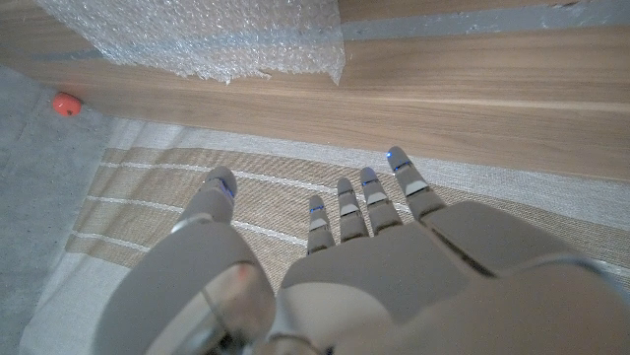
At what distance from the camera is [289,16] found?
0.674 feet

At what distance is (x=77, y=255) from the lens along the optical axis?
2.184ft

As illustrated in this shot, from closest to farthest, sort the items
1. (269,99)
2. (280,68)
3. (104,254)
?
(280,68), (269,99), (104,254)

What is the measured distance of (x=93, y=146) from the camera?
2.440 ft

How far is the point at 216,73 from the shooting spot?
0.321m

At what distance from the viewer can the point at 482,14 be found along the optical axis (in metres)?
0.165

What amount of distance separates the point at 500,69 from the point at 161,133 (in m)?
0.802

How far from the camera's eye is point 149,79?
41.1 cm

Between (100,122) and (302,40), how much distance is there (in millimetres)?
886

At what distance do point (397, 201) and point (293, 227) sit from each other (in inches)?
8.37

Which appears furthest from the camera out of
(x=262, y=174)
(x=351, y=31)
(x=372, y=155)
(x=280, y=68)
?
(x=262, y=174)

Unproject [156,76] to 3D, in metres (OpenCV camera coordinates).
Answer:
(-0.276, -0.176, 0.393)

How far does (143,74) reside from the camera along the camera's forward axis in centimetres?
39.9

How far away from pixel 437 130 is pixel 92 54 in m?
0.582

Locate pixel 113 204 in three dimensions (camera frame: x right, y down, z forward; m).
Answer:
(-0.604, 0.060, 0.673)

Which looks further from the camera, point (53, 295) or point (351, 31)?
point (53, 295)

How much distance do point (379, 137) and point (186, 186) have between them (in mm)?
508

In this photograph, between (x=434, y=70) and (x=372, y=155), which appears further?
(x=372, y=155)

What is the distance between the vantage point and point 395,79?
9.79 inches

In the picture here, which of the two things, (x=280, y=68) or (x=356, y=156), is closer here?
(x=280, y=68)

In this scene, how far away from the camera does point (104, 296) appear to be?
585 millimetres

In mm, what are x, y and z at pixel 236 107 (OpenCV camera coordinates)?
(-143, -135, 428)

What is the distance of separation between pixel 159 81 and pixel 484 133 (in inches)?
21.29
